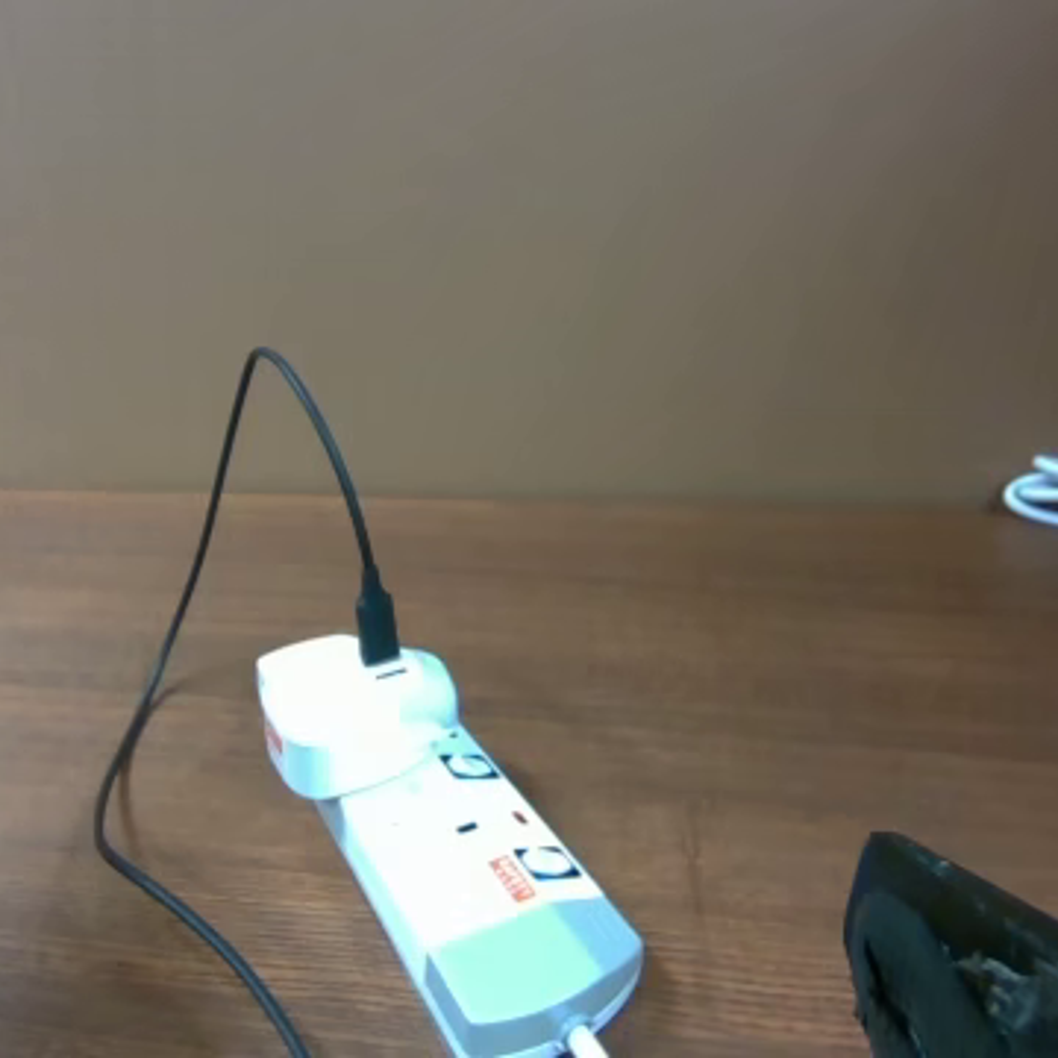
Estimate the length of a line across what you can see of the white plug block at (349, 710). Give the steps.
Physical size ≈ 7.1 cm
Opposite edges: (265, 736), (451, 680)
Apparent size = √((451 - 265)² + (736 - 680)²) = 194 px
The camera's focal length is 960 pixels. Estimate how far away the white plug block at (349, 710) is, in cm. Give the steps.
Distance from the camera = focal length · physical size / apparent size = 960 · 7.1 / 194 = 35.1 cm
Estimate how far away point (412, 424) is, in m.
0.635
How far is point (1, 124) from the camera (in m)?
0.576
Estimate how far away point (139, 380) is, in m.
0.641
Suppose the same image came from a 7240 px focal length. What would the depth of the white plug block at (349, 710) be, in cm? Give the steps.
Distance from the camera = focal length · physical size / apparent size = 7240 · 7.1 / 194 = 265.0 cm
